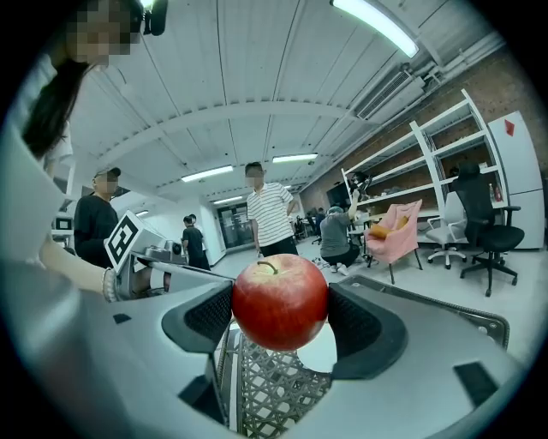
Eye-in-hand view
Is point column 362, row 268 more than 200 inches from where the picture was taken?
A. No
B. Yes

A

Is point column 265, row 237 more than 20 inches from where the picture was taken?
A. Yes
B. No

A

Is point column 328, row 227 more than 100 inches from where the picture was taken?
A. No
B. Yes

A

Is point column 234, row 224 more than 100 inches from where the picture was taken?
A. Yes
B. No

A

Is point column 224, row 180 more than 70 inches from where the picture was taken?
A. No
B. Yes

B

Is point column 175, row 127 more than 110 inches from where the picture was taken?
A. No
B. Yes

A

